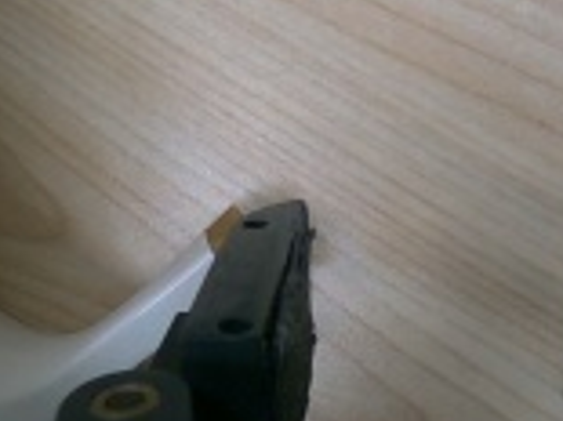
Tell me the distance from the viewpoint to pixel (125, 404). Use cm. Digits only.
Answer: 7.2
If I'm looking through this camera, how far away is pixel (132, 190)? Use cm. Digits only.
Answer: 14.8
Can you tell how far pixel (27, 313) is from the camera? Use cm. Digits only.
Answer: 15.6
Say how far pixel (85, 197) is from pixel (350, 146). Use cm. Digits only.
Answer: 5.0
What is the distance between the camera and pixel (350, 146)? Use cm. Digits only.
Answer: 13.8
What depth does the camera see pixel (114, 74) at? Use cm. Digits only.
Answer: 14.6
Where along the depth axis is pixel (23, 88), counting from the camera? Use cm. Digits only.
Answer: 15.0
the camera and pixel (85, 197) less than 6 centimeters apart? Write 1 for yes and 0 for no.
Answer: 0
